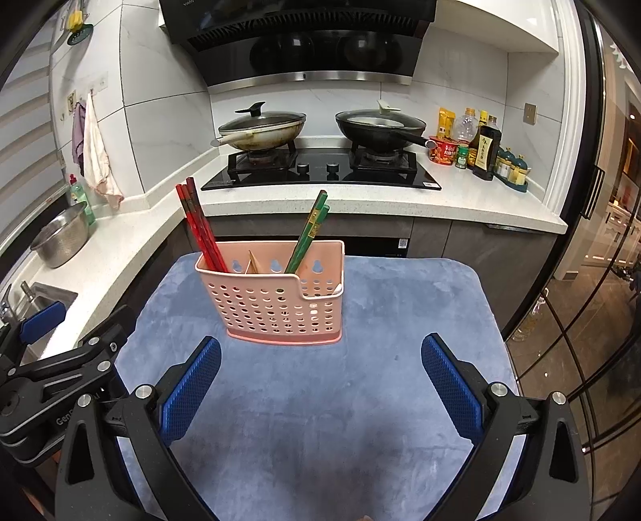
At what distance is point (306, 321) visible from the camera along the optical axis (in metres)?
0.333

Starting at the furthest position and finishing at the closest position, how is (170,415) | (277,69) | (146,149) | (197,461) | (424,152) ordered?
(424,152), (277,69), (146,149), (197,461), (170,415)

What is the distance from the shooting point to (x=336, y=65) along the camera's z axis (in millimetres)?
745

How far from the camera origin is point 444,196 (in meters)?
0.638

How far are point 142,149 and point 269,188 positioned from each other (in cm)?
45.7

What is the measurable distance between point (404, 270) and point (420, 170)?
482 millimetres

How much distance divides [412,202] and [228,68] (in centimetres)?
91.7

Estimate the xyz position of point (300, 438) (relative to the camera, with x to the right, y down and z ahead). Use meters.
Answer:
(-0.027, 0.213, 0.261)

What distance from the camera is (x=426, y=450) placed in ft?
0.767

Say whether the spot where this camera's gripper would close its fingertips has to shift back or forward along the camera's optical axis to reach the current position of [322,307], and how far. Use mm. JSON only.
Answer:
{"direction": "forward", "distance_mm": 185}

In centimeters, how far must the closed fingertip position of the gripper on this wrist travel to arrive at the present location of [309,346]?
25.2

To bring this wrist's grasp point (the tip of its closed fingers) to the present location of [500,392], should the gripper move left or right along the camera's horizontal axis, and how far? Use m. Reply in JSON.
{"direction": "right", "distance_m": 0.062}

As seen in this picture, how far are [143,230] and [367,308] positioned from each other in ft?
2.003

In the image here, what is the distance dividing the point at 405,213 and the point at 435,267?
19.6 cm

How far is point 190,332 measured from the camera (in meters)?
0.383

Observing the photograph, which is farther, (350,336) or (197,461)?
(350,336)

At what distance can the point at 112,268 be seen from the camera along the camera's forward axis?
1.406ft

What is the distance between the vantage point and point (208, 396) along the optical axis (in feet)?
0.980

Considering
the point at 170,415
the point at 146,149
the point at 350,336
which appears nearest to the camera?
the point at 170,415

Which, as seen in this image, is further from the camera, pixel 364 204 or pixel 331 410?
pixel 364 204

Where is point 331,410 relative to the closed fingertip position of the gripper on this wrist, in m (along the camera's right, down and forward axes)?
(0.011, 0.149, 0.160)

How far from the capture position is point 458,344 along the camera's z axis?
0.349 metres

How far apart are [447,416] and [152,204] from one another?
92.1cm

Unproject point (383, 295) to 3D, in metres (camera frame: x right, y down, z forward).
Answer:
(0.111, 0.046, 0.438)

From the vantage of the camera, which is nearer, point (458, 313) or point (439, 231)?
point (458, 313)

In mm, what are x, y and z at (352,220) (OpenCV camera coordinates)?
(83, -132, 662)

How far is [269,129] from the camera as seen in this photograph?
685mm
